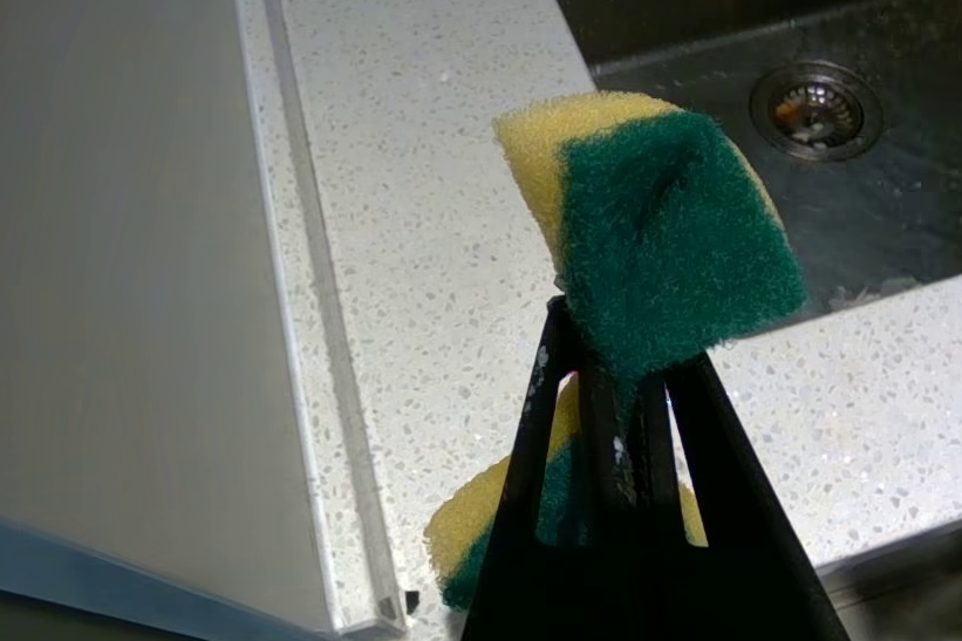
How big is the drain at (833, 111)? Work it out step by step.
Real size ≈ 11.5 cm
Edge pixels: (751, 111), (880, 111)
Apparent size = 880 − 751 = 129 px
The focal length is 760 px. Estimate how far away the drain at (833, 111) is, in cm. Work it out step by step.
Distance from the camera = focal length × real size / apparent size = 760 × 11.5 / 129 = 67.8 cm
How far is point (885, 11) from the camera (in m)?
0.72
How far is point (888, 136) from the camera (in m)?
0.66
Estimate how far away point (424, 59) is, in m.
0.42
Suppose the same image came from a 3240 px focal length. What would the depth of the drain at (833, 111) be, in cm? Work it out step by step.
Distance from the camera = focal length × real size / apparent size = 3240 × 11.5 / 129 = 288.8 cm
